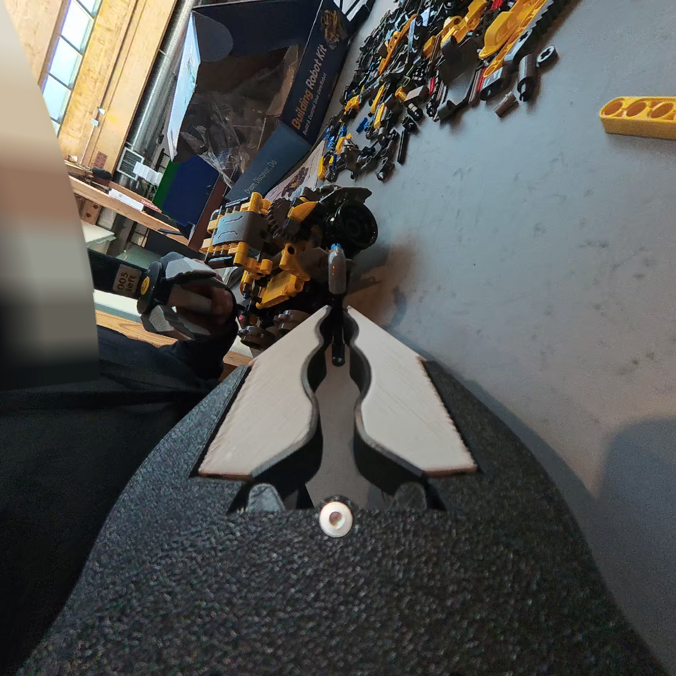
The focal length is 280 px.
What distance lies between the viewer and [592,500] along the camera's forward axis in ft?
0.259

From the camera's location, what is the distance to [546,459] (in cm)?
9.0

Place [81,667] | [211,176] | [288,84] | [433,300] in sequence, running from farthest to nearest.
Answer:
[211,176]
[288,84]
[433,300]
[81,667]

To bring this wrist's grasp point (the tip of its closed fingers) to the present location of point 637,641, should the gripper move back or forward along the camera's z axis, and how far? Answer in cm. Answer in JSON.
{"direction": "back", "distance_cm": 11.1}

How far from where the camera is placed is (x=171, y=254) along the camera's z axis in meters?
0.367

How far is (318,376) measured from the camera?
0.107 m

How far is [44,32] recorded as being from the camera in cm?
340.1

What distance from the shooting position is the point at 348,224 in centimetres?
17.8

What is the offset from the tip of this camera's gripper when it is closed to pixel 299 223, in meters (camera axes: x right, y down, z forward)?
(-0.024, -0.057, 0.023)

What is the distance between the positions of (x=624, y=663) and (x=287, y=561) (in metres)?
0.049

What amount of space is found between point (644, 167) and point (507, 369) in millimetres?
80

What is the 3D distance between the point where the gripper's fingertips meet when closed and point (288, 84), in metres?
0.449

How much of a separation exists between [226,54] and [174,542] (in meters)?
0.509

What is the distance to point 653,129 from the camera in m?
0.093

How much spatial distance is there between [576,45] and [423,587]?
0.714 ft

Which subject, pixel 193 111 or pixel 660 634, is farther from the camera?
pixel 193 111

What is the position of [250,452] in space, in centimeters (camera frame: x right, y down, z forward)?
(-2.1, 2.7, 6.8)

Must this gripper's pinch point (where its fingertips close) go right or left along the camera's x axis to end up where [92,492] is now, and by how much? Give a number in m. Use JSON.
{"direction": "left", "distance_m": 0.195}

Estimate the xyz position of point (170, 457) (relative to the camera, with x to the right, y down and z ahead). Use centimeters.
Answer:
(-3.9, 2.8, 6.6)

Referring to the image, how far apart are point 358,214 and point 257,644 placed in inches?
7.37

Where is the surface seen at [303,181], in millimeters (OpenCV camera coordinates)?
(-49, -224, 405)

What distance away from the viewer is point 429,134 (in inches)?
7.91

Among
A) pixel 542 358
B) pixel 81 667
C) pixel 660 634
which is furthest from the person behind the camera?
pixel 542 358

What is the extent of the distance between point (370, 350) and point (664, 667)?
3.88 inches

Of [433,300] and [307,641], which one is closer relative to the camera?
[307,641]

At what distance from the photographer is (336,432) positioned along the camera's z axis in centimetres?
17.2
